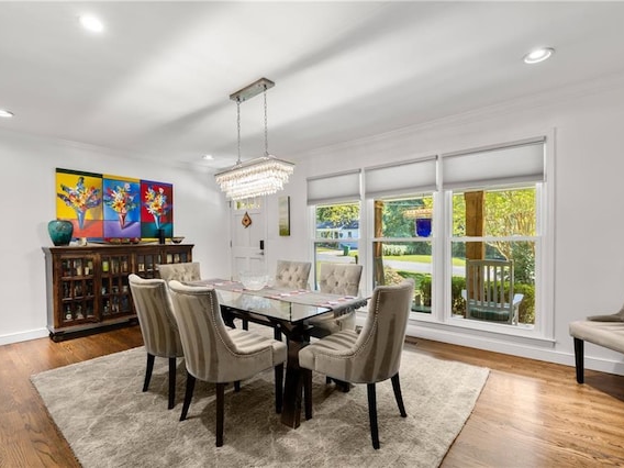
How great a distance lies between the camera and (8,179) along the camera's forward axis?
3.76m

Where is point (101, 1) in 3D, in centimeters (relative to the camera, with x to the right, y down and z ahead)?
(-112, -124, 169)

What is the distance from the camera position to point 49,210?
4.06 m

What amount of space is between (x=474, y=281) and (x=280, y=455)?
9.29 ft

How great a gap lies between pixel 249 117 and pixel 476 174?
2.50 m

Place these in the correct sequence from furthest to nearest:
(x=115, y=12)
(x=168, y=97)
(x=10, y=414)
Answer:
(x=168, y=97)
(x=10, y=414)
(x=115, y=12)

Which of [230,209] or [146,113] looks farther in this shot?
[230,209]

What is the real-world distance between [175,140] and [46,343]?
2.90 metres

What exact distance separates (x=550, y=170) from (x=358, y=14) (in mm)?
2436

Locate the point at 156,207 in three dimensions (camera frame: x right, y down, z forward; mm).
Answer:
(-2478, -431, 5089)

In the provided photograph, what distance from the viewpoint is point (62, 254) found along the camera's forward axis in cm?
380

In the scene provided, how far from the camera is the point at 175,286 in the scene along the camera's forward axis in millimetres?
1977

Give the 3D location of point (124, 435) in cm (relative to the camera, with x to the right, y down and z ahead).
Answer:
(-117, 126, 199)

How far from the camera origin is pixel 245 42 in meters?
2.09

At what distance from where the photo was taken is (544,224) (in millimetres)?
3214

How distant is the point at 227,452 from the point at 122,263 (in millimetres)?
3389

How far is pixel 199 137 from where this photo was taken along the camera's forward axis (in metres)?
4.10

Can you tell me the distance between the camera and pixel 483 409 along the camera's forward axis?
2.34 metres

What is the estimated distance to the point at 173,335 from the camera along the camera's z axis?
237 cm

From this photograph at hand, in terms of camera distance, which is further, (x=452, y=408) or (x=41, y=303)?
(x=41, y=303)

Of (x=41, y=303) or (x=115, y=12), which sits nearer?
(x=115, y=12)

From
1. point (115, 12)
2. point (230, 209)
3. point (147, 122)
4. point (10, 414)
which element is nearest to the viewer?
point (115, 12)

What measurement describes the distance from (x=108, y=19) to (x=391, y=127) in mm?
2963
